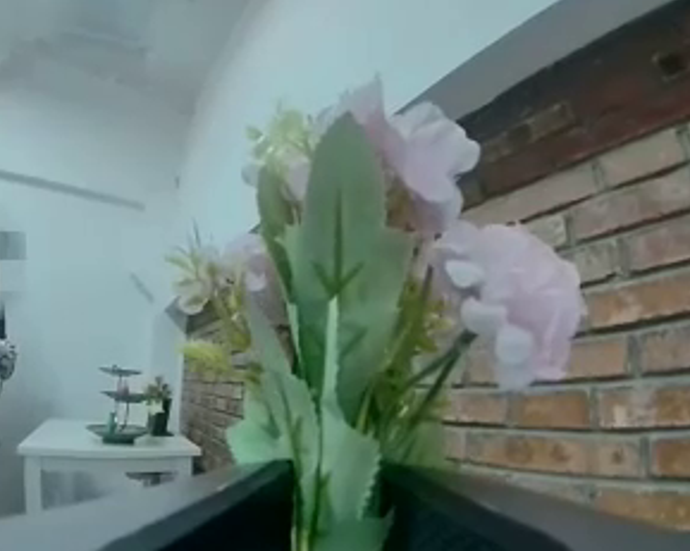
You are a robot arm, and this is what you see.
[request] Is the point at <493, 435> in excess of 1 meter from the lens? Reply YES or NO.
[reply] NO
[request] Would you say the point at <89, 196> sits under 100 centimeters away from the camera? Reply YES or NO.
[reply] NO
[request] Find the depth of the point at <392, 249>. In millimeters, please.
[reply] About 95 millimeters.
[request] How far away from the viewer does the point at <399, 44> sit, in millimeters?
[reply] Its depth is about 585 millimeters.
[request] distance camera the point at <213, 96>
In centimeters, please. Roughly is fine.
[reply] 196 centimeters, roughly.
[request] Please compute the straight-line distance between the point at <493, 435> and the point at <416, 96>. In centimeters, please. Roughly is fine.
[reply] Roughly 52 centimeters in a straight line.
